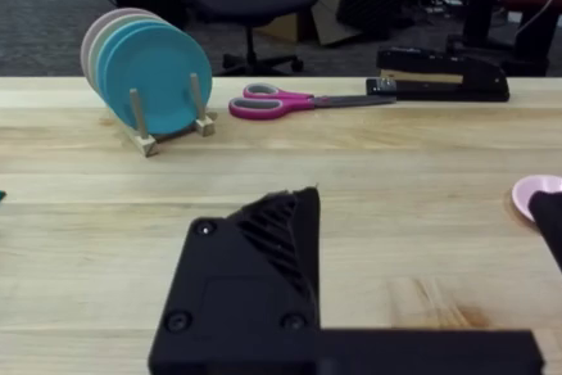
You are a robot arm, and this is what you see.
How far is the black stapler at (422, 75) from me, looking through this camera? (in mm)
~591 millimeters
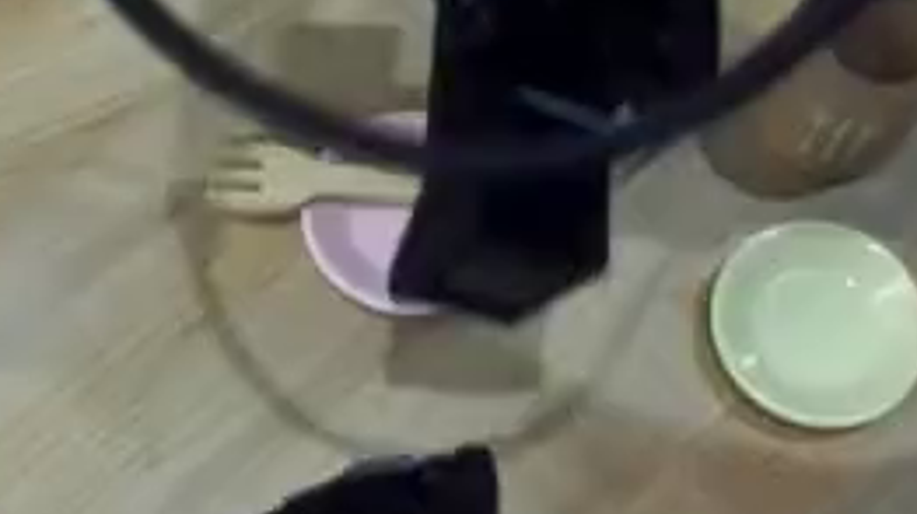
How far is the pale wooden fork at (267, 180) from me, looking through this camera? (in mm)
~459 millimeters
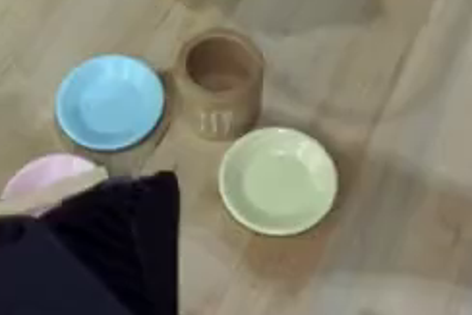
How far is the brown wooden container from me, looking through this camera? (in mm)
~489 millimeters
